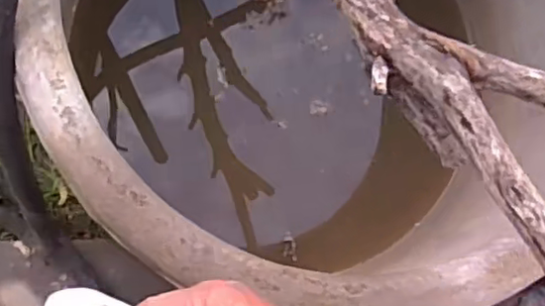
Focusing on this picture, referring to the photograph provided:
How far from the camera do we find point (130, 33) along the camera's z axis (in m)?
1.534

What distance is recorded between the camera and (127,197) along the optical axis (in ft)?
2.205

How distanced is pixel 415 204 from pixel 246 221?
49.1 cm

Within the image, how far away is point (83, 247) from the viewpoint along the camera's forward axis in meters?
1.258

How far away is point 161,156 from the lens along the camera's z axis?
5.458 ft

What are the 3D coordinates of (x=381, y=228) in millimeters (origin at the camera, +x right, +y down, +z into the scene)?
(229, 162, 1436)

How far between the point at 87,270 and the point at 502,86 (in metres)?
0.936

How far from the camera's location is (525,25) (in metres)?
1.112

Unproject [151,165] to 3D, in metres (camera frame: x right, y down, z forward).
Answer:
(-0.337, 0.034, 1.705)

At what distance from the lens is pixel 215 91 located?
1.632 m

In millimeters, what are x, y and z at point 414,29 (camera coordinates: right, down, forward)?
(125, -113, 594)

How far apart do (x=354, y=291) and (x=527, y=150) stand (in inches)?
17.97

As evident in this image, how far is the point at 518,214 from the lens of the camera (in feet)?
1.753

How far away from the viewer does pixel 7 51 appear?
68.0 centimetres

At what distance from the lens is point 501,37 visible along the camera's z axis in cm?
116.7

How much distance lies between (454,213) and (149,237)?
0.608 meters
